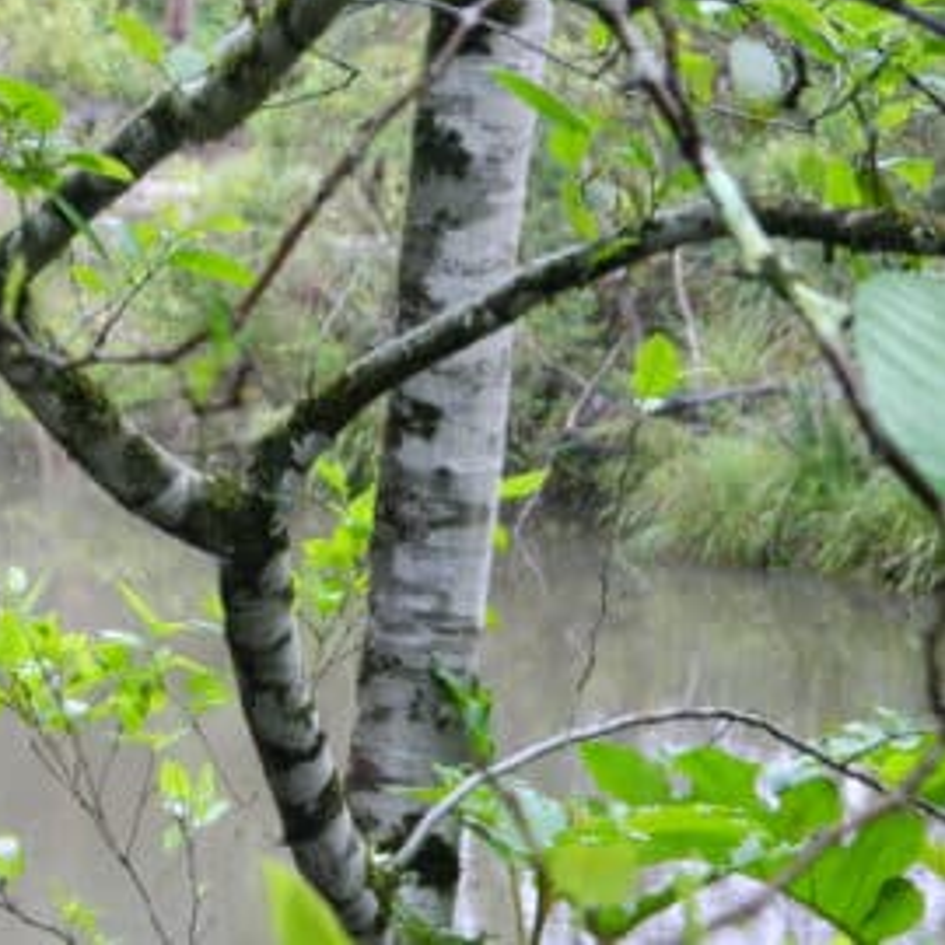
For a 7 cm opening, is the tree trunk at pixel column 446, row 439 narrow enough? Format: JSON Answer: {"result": false}
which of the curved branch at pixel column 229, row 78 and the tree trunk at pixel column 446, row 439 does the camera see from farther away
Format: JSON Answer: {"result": "tree trunk"}
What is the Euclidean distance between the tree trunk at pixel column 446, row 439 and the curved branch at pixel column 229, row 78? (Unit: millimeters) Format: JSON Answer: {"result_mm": 983}
